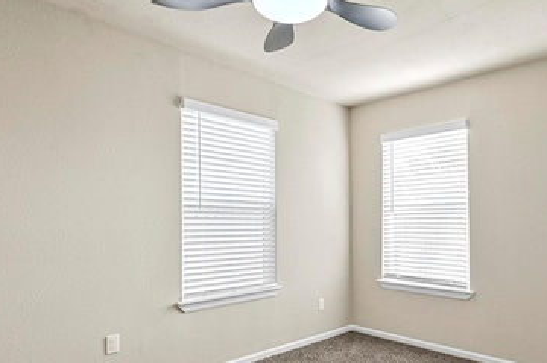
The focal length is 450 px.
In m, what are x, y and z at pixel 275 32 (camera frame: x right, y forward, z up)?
(0.03, 2.42, 0.76)

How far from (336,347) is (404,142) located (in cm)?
207

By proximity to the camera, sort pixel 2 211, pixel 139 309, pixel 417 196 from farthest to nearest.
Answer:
1. pixel 417 196
2. pixel 139 309
3. pixel 2 211

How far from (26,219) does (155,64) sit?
1.35 m

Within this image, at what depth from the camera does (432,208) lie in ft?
13.1

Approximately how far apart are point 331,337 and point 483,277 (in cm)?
163

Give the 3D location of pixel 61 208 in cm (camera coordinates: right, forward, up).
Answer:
(-124, 283, -18)

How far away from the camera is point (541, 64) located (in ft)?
10.8

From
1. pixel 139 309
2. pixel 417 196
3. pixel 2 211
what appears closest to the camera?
pixel 2 211

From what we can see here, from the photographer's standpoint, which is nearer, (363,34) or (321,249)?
(363,34)

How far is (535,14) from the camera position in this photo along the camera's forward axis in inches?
105

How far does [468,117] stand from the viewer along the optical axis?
3750mm

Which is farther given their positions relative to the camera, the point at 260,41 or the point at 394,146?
the point at 394,146

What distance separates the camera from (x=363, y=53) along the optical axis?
338 centimetres

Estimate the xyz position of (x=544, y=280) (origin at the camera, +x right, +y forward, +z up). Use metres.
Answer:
(2.08, 3.15, -0.75)

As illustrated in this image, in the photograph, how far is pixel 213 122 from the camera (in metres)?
3.65

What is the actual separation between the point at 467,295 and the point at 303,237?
157 cm

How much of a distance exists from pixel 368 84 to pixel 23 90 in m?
2.63

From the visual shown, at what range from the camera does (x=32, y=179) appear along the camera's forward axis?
273 cm

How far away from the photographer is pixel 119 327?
299 cm

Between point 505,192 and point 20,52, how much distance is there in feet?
11.3

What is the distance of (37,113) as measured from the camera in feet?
9.11

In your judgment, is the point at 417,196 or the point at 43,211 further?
the point at 417,196
